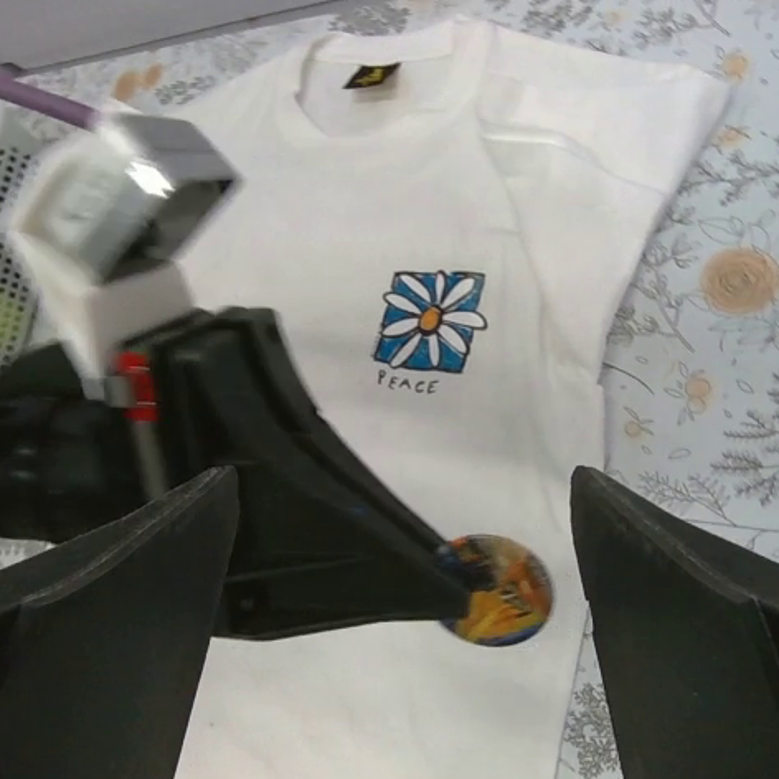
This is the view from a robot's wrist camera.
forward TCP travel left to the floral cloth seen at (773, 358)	162 mm
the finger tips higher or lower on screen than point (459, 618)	higher
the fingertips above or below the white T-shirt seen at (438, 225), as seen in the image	below
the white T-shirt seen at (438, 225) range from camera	464 mm
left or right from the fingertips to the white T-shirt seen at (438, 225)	right
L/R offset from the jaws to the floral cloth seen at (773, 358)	200 mm right
